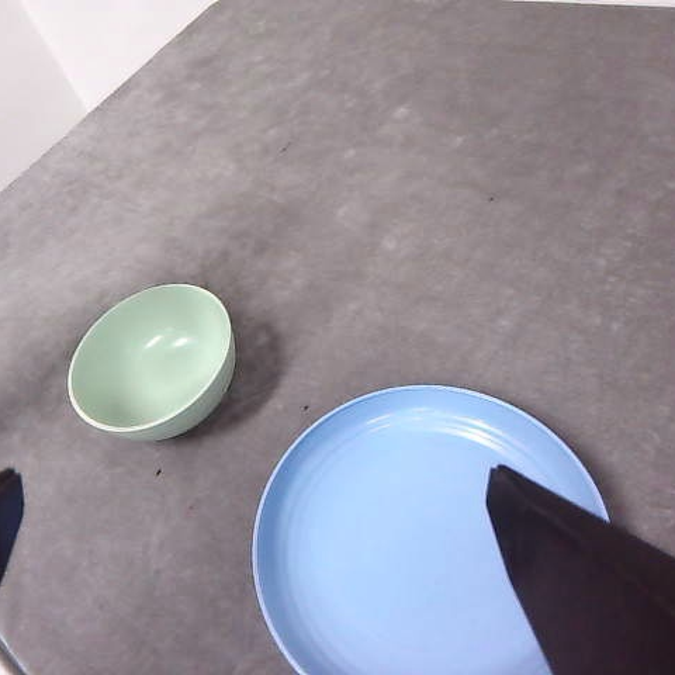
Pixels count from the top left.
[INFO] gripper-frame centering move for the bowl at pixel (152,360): Left: 0.090 metres, then down: 0.150 metres.
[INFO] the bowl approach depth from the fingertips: 0.408 metres.
